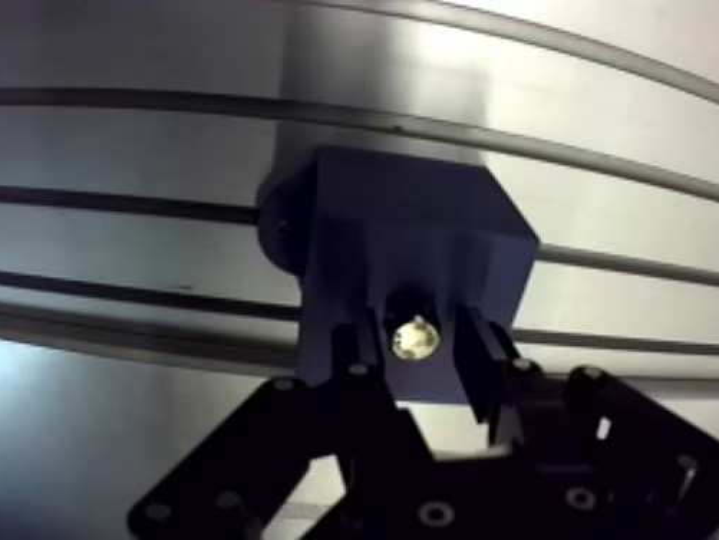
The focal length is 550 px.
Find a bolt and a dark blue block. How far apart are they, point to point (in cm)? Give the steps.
Bolt: at (415, 338), depth ≈ 17.4 cm
Dark blue block: at (418, 237), depth ≈ 16.9 cm
Offset across the image ≈ 3.2 cm
Depth offset = 17.4 - 16.9 = 0.5 cm
Straight-line distance = √(offset across the image² + depth offset²) = √(3.2² + 0.5²) = 3.2 cm
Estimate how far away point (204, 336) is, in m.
0.28
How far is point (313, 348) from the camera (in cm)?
18.8
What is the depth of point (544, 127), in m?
0.22
